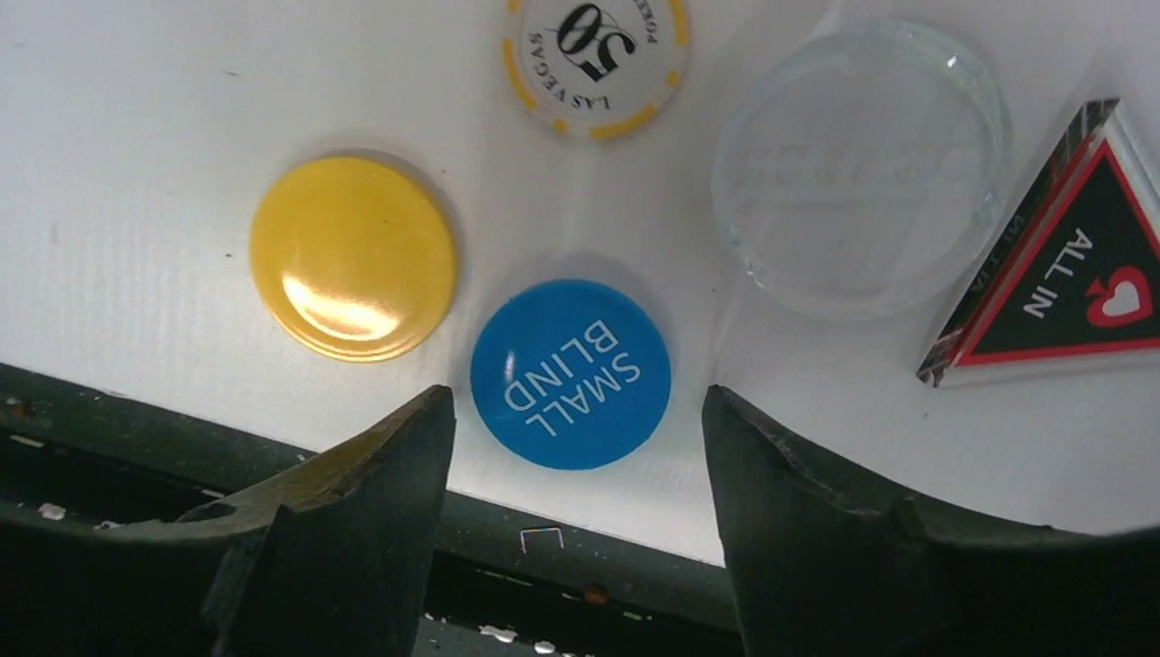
Operator: Give me the width of the blue button at [569, 359], please.
a. 1 centimetre
b. 2 centimetres
c. 3 centimetres
d. 5 centimetres
Robot: d.
Operator: For this image, determine the depth of the blue button at [569, 359].
a. 5 centimetres
b. 15 centimetres
c. 26 centimetres
d. 8 centimetres
Robot: b.
Operator: Check whether the width of the plain yellow button at [352, 245] is under 7 centimetres.
a. Yes
b. No
Robot: a.
Operator: What's the camera's distance to the plain yellow button at [352, 245]?
a. 23 centimetres
b. 8 centimetres
c. 14 centimetres
Robot: c.
